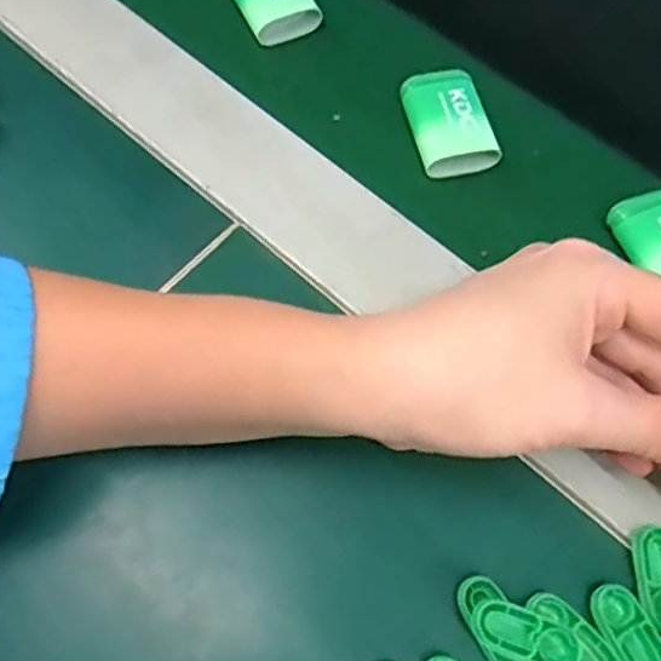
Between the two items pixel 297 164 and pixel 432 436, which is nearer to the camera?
pixel 432 436

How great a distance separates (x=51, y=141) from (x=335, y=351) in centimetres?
19.9

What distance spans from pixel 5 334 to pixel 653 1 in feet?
2.807

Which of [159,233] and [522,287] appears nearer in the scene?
[522,287]

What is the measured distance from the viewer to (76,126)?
336mm

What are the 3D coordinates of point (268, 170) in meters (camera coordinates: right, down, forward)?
(-0.028, -0.072, 0.325)

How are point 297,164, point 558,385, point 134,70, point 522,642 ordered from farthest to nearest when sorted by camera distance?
point 134,70 > point 297,164 > point 522,642 > point 558,385

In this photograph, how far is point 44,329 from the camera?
21.9cm

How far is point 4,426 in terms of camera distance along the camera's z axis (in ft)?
0.698

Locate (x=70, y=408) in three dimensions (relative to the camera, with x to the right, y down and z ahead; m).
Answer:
(-0.080, 0.024, 0.223)

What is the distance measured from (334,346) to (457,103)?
166 millimetres

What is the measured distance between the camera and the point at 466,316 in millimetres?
216

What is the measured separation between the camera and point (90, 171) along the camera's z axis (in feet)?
1.096

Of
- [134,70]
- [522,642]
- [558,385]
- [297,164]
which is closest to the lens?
[558,385]

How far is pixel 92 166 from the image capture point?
0.335 meters

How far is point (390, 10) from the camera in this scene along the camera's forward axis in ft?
2.229

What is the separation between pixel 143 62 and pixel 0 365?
20.6 cm

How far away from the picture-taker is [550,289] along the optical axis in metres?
0.216

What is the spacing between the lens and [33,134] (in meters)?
0.334

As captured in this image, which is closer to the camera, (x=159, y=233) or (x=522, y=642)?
(x=522, y=642)

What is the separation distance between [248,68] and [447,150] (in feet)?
1.261

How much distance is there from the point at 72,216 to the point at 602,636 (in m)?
0.272

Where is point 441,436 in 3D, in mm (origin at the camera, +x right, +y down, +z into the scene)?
(32, 30, 212)
